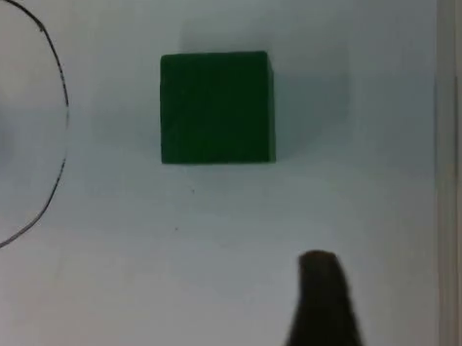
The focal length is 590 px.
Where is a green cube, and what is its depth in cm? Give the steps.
Position in the image: (216, 107)
Opposite edges: (159, 109), (273, 106)
Size in the image = √((273 − 159)² + (109 − 106)²) = 114 px
Actual size ≈ 5.0 cm
Distance = focal length × actual size ÷ size in the image = 590 × 5.0 ÷ 114 = 25.9 cm
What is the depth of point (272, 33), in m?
0.312
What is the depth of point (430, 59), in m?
0.300
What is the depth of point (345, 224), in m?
0.298
